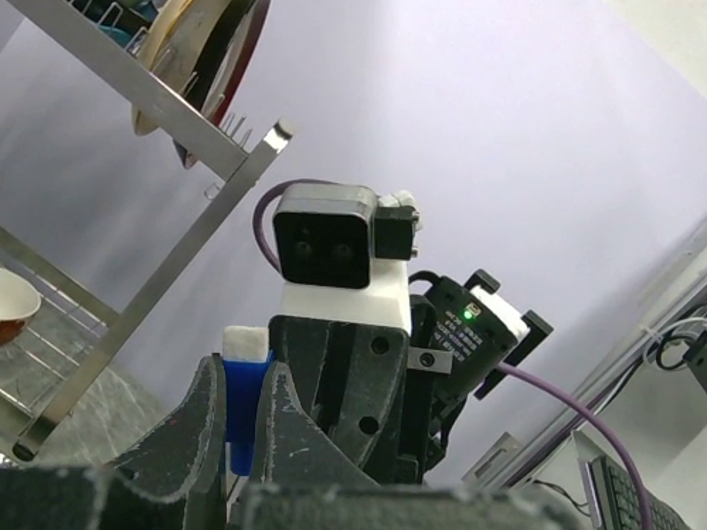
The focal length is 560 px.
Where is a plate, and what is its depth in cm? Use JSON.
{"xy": [184, 23], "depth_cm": 49.6}
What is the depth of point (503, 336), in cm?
28.0
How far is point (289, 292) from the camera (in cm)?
25.4
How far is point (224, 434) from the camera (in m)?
0.093
